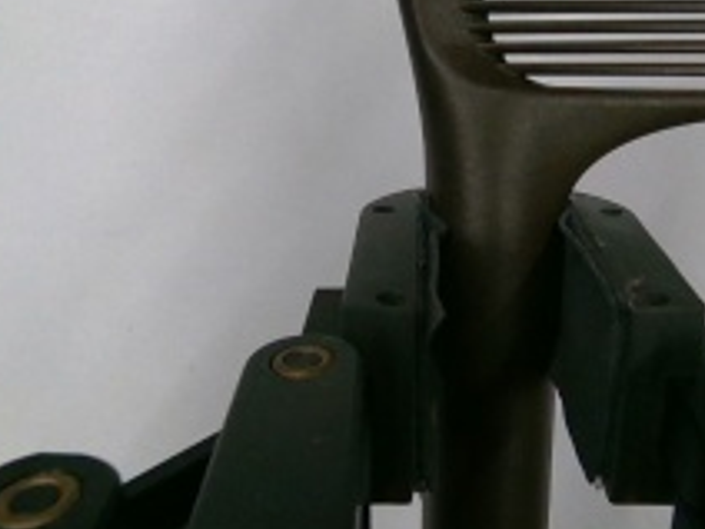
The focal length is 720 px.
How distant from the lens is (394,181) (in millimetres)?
182

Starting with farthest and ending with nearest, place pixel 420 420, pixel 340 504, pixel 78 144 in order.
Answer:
1. pixel 78 144
2. pixel 420 420
3. pixel 340 504

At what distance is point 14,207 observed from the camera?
0.656 feet

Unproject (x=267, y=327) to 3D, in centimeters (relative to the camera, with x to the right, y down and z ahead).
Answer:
(-2.0, 1.6, 18.5)

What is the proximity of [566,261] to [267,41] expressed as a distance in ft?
0.408

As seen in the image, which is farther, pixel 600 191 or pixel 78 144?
pixel 78 144

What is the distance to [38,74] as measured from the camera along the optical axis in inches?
7.97

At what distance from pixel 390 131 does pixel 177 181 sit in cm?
5.6

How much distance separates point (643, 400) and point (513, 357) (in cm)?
2.2

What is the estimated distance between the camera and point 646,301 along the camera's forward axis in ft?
0.246

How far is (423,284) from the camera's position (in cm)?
8.5

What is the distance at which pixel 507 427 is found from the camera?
0.095 m

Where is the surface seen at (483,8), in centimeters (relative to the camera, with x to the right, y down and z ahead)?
(1.8, -3.4, 9.4)

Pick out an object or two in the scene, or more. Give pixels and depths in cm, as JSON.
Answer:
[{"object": "comb", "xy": [520, 118], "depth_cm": 9.0}]

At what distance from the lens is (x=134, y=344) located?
190 mm

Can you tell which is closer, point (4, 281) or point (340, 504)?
point (340, 504)

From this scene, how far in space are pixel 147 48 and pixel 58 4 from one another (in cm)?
2.9

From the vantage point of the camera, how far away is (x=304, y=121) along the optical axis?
0.188 meters
